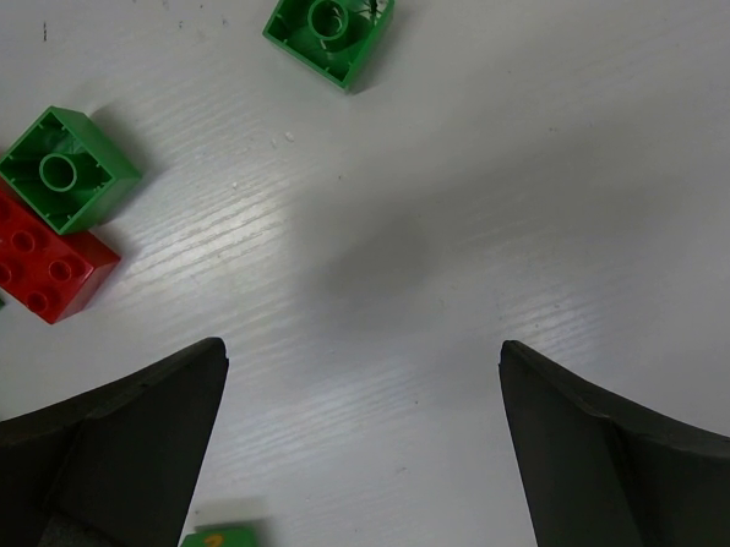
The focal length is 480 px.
- From the camera's view, which side of the gripper is the red long lego at (54, 272) not on, left or right?
- Right
- If you cut the picture in two and binned the half without the red long lego at (54, 272), which half, right or left, did you bin?
- Right
